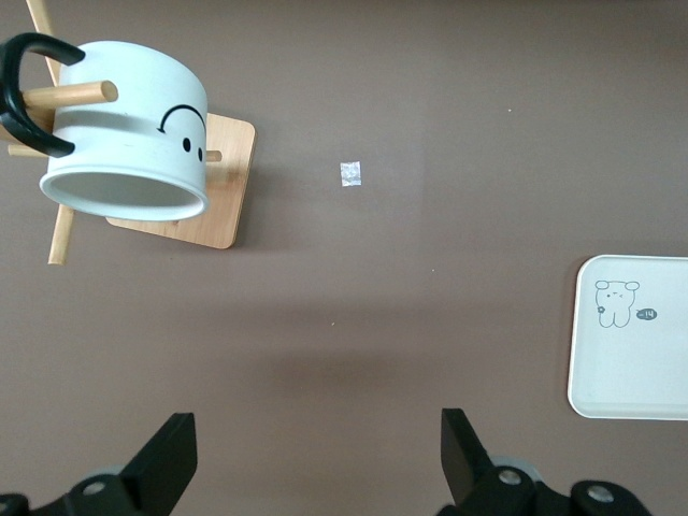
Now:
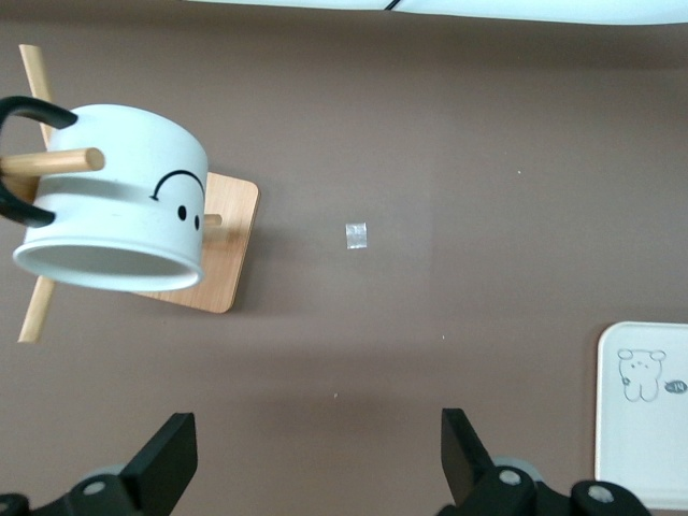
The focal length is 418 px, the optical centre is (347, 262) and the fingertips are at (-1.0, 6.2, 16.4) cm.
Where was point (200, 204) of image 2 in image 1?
[202, 137]
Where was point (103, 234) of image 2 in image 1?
[119, 162]
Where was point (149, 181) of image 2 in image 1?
[156, 114]
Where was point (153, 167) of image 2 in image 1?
[158, 101]
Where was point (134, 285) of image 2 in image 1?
[146, 215]
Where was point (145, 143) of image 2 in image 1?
[149, 79]
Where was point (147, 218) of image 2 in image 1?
[156, 149]
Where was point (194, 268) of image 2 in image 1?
[200, 195]
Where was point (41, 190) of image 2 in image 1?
[58, 123]
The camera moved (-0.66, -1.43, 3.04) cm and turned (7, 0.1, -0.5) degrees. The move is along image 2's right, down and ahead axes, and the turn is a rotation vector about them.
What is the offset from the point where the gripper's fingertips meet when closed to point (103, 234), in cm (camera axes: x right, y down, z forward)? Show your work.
Same point in image 1: (119, 162)
Lens distortion: small
With the camera's turn undone = (119, 162) rotated by (-7, -0.1, 0.5) degrees = (124, 213)
Shift in x = 124 - 103 = 21 px
Pixels from centre = 124 - 347 = -223 px
Depth = (focal length × move right - pixels from centre × move ahead) / shift = (418 × (-0.66) - (-223) × 3.04) / 21 = (-275.88 - (-677.92)) / 21 = 402.04 / 21 = 19.1 cm
Right of the camera ≈ -11.3 cm
Down from the camera ≈ -1.3 cm
Offset = (right, down, depth) - fingertips = (-11.3, -1.3, 19.1) - (-1.0, 6.2, 16.4) = (-10.3, -7.5, 2.7) cm
Is that point where the fingertips would close? no
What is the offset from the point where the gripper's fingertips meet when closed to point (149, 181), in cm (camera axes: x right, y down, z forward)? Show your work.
Same point in image 1: (156, 114)
Lens distortion: small, but there's too little parallax to triangulate reliably
Depth by eye ≈ 22.1 cm
Right of the camera = (x - centre x) × depth / focal length = (149 - 347) × 22.1 / 418 = -10.5 cm
Down from the camera = (y - centre y) × depth / focal length = (181 - 262) × 22.1 / 418 = -4.3 cm
Offset = (right, down, depth) - fingertips = (-10.5, -4.3, 22.1) - (-1.0, 6.2, 16.4) = (-9.5, -10.5, 5.7) cm
Is that point where the fingertips would close? no
